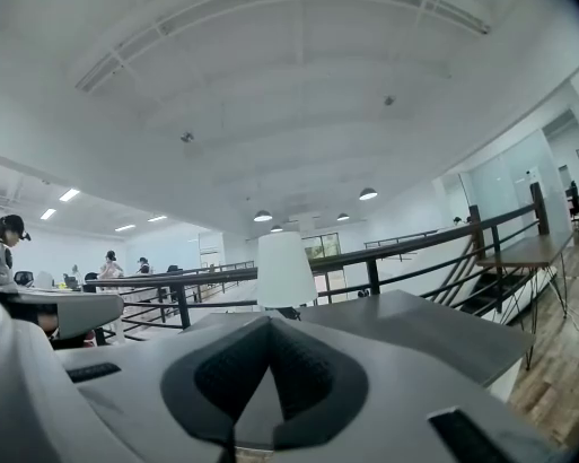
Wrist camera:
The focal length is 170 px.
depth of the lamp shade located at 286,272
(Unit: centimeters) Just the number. 38.7
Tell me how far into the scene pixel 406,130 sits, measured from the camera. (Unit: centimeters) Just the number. 336.1
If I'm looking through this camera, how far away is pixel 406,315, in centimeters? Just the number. 58.2
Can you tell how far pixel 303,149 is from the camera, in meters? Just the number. 3.671
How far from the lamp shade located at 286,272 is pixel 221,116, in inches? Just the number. 119.2
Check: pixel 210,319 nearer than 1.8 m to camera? yes
